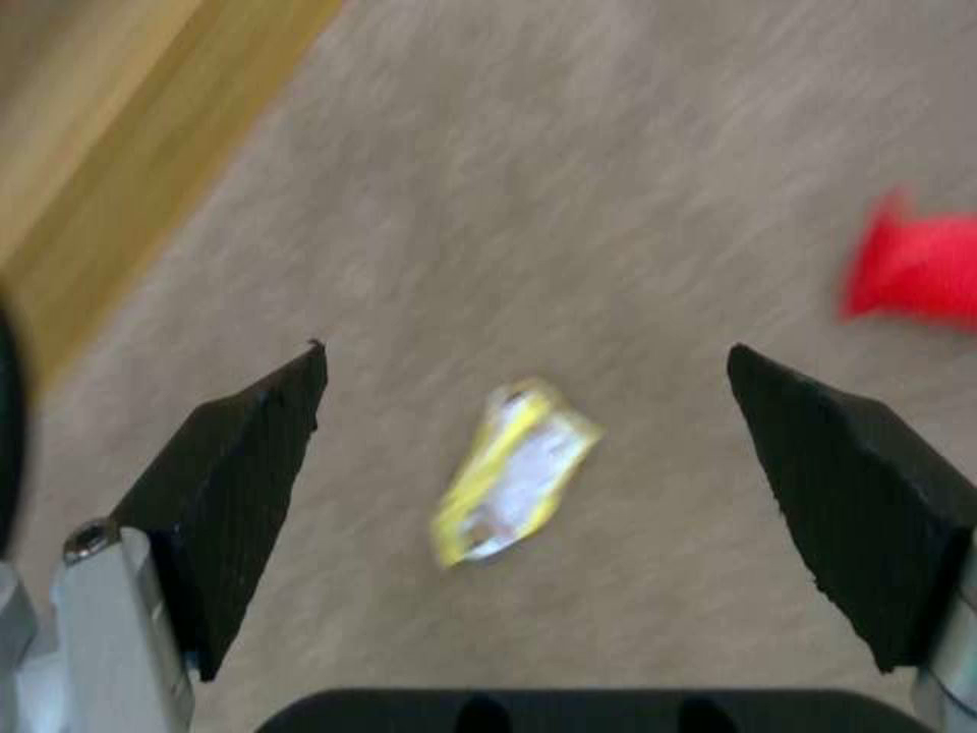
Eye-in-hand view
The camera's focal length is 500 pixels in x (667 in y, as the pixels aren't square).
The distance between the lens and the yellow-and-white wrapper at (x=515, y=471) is 31.4 cm.
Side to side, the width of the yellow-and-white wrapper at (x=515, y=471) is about 6.3 cm.
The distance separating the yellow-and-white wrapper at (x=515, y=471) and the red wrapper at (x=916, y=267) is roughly 23.6 cm.
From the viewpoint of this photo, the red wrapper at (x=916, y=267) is 26.3 cm away.
